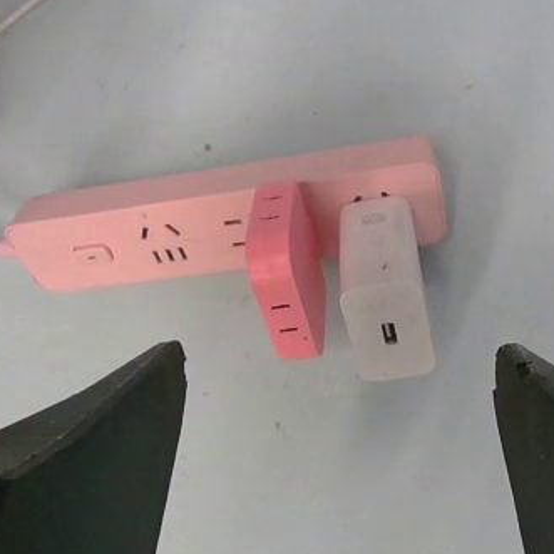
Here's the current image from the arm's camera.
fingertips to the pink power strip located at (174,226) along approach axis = 12.6 centimeters.
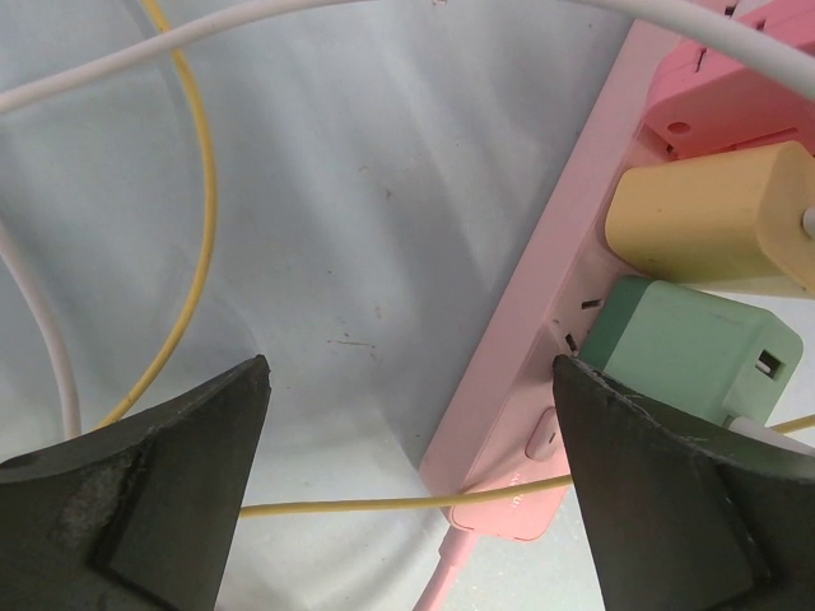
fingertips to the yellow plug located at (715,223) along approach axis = 0.7 centimeters.
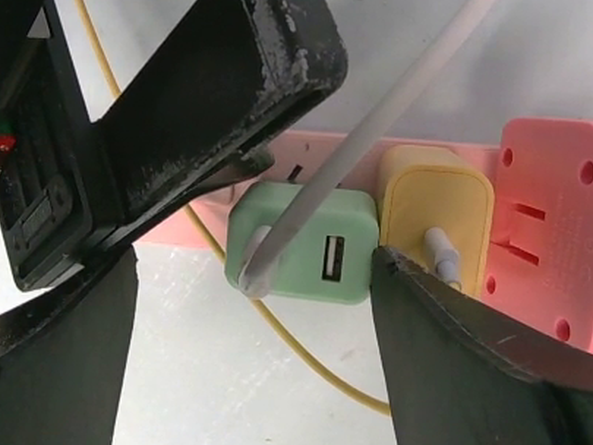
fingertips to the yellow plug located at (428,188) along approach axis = 1.1 centimeters.
